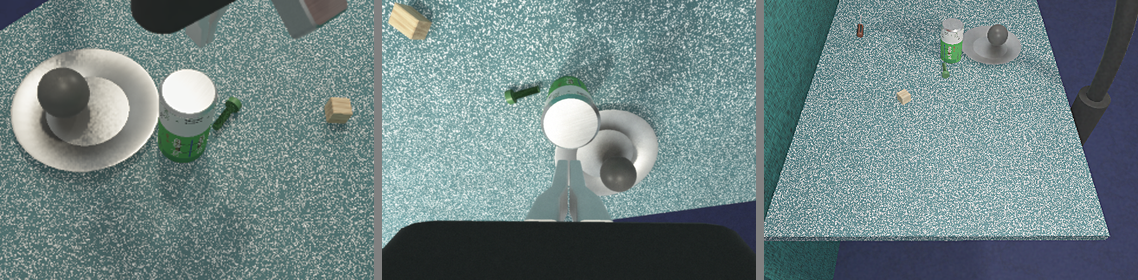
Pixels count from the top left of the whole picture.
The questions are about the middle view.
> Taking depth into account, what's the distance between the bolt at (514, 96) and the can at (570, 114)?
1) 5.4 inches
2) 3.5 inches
1
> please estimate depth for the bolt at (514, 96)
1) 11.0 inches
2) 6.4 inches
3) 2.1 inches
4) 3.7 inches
1
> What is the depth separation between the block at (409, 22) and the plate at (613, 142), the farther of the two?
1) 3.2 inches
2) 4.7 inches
2
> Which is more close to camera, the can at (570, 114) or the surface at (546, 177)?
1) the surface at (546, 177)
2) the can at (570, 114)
2
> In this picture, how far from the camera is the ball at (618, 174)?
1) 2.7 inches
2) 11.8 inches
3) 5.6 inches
2
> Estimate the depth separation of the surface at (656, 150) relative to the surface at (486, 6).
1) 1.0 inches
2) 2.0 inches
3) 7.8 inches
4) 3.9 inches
4
